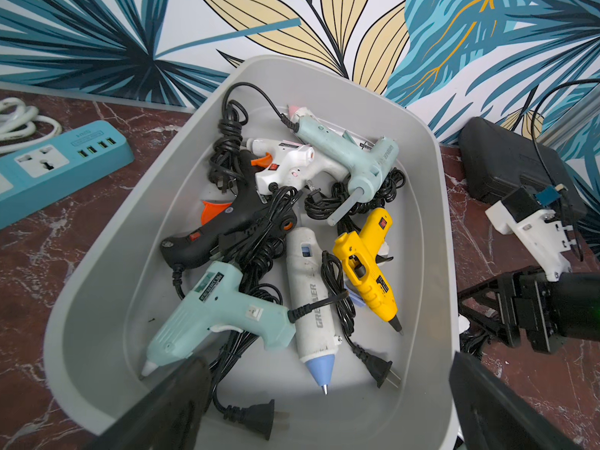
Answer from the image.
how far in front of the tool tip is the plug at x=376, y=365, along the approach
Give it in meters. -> 0.125 m ahead.
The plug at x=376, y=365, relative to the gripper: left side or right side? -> From what I can see, right.
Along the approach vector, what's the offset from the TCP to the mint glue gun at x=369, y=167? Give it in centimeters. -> Around 29.0 cm forward.
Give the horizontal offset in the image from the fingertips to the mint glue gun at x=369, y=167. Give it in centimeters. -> 5.6 cm right to line up with the mint glue gun at x=369, y=167.
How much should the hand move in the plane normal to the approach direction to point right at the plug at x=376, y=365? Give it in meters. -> The sideways and vertical offset from the gripper's axis to the plug at x=376, y=365 is 0.053 m right and 0.177 m down.
